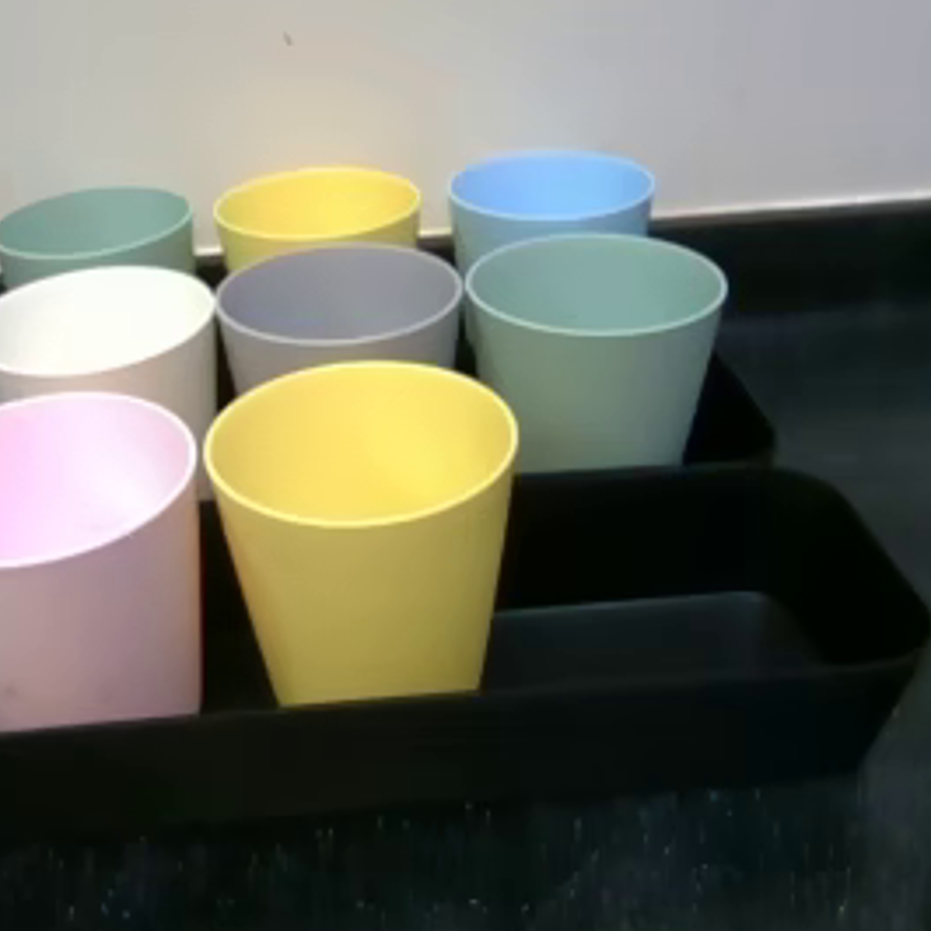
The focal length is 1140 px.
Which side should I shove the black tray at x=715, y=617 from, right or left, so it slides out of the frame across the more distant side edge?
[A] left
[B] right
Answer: B
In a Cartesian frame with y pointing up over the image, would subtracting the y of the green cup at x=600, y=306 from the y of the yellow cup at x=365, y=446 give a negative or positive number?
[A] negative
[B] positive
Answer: A
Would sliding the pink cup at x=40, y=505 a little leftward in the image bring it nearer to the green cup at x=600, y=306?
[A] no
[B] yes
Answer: A
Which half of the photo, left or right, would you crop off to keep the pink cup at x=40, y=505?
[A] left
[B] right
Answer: B
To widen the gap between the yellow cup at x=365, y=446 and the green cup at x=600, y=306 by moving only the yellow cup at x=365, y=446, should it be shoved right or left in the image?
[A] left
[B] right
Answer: A
